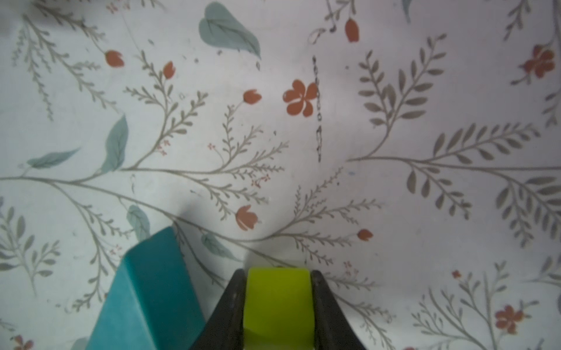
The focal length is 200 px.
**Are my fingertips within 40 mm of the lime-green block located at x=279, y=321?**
yep

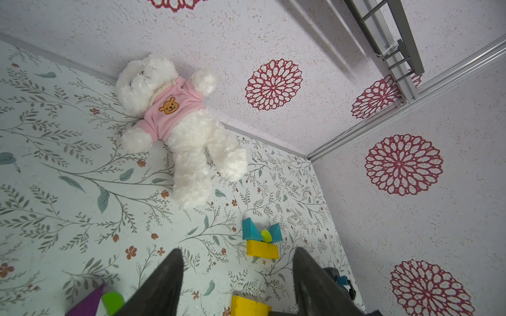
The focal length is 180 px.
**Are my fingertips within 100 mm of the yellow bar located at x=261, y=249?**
nope

